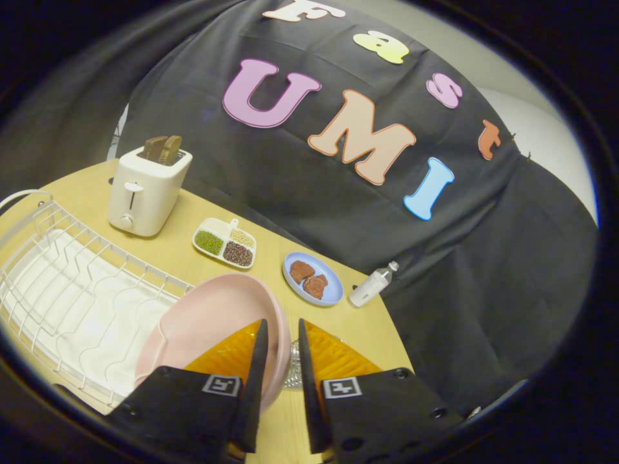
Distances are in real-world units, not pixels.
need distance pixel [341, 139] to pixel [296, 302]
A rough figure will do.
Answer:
0.65 meters
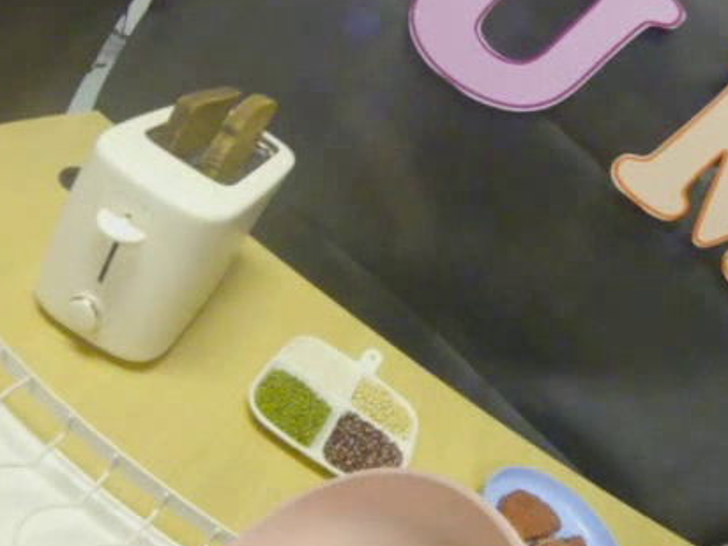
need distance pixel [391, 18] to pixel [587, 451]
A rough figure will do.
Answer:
0.78 meters
